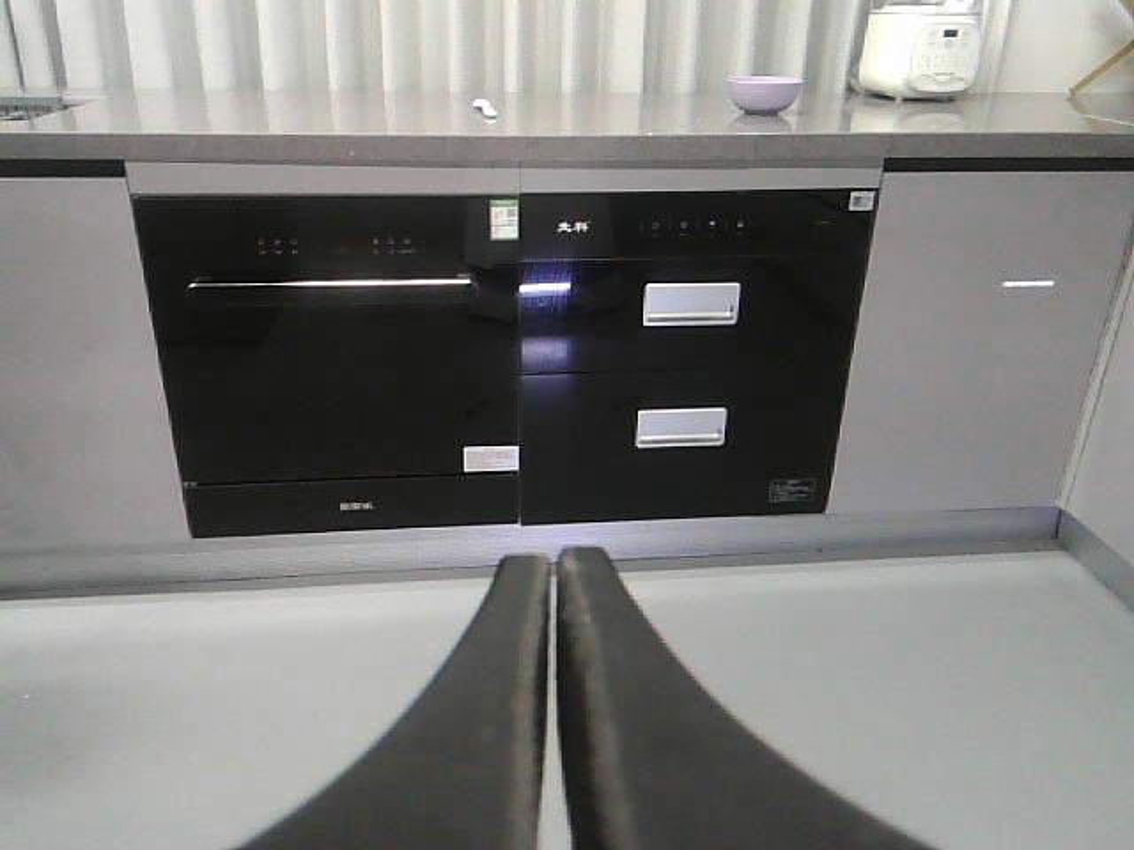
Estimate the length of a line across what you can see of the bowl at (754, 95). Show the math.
Real size ≈ 11.1 cm
Edge pixels: (730, 95), (796, 95)
Size in the image = 796 − 730 = 66 px
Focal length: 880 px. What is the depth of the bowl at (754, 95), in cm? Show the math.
Depth = focal length × real size ÷ size in the image = 880 × 11.1 ÷ 66 = 148.0 cm
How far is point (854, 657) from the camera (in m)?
1.447
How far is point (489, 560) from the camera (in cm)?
165.2
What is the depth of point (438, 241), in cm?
138.3
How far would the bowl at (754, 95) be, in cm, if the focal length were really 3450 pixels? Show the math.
Depth = focal length × real size ÷ size in the image = 3450 × 11.1 ÷ 66 = 580.2 cm
